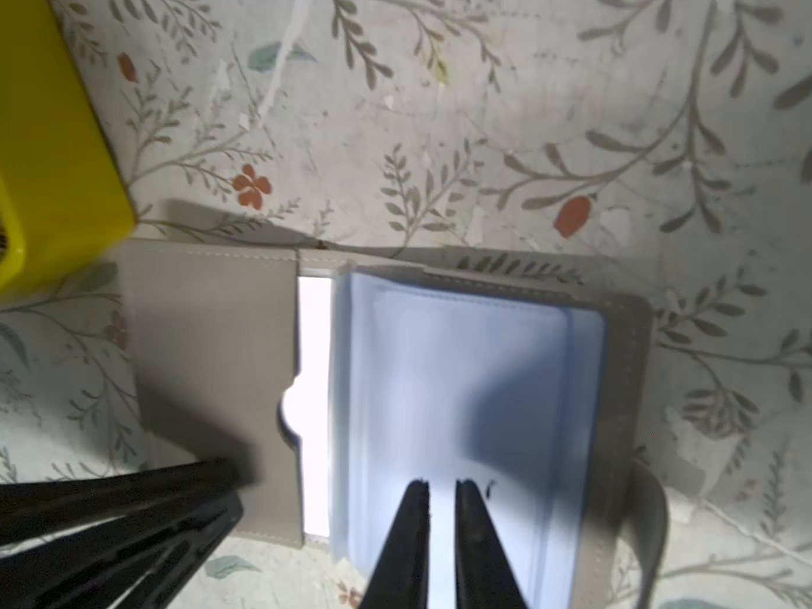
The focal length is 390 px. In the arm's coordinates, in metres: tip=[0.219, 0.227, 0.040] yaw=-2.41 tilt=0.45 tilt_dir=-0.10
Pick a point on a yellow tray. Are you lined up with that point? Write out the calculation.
Yellow tray: at (3, 64)
Going straight down, the gripper lands at: (461, 455)
Gap right in the picture: about -0.137 m
Gap up in the picture: about 0.107 m
Picture right, in the arm's axes = (cos(yaw), sin(yaw)) = (cos(-2.41), sin(-2.41)) = (-0.744, -0.668)
Picture up, in the arm's axes = (-sin(yaw), cos(yaw)) = (0.668, -0.744)
Move = gap right * picture right + gap up * picture up = -0.137 * (-0.744, -0.668) + 0.107 * (0.668, -0.744) = (0.173, 0.012) m
Goal = tip + move = (0.219, 0.227) + (0.173, 0.012) = (0.392, 0.239) m
Length of the move = sqrt(0.173^2 + 0.012^2) = 0.173 m
Lined up (within 0.02 m)? 0.173 >= 0.02, so no
